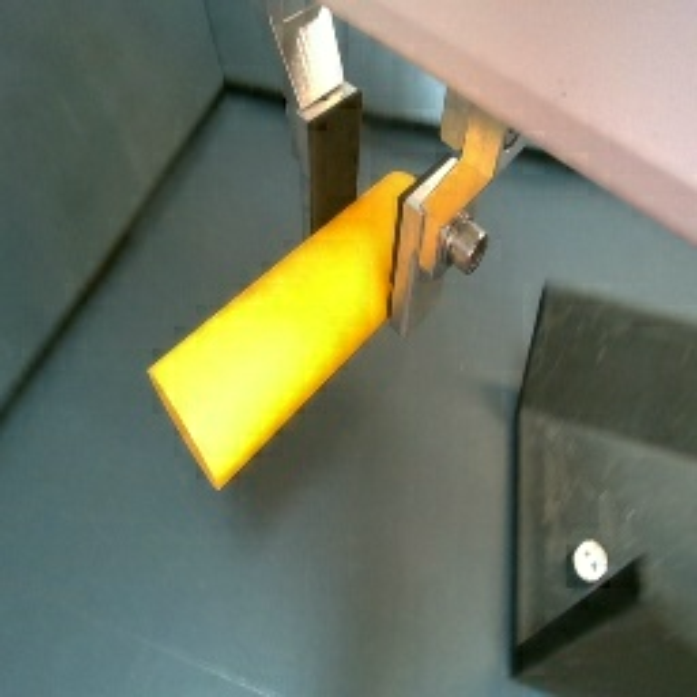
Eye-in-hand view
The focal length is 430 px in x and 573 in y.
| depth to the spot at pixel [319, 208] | 15.5 cm |
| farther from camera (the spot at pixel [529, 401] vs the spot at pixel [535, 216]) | the spot at pixel [535, 216] |
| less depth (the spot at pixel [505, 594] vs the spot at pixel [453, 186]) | the spot at pixel [453, 186] |
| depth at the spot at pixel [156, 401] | 18.4 cm |
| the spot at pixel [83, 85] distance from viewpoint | 21.7 cm |
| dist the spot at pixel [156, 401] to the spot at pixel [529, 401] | 15.9 cm |
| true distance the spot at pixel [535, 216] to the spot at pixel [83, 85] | 25.2 cm |
